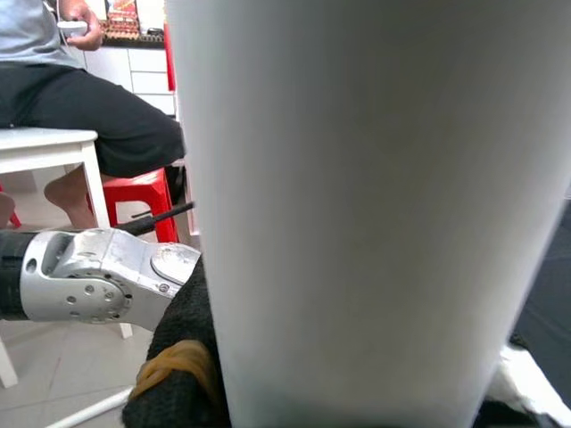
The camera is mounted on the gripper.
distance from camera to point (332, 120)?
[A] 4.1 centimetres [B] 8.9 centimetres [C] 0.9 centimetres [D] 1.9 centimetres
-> [A] 4.1 centimetres
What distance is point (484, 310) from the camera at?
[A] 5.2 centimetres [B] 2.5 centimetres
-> [A] 5.2 centimetres
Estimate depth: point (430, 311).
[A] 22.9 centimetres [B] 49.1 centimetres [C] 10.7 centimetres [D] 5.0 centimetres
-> [D] 5.0 centimetres
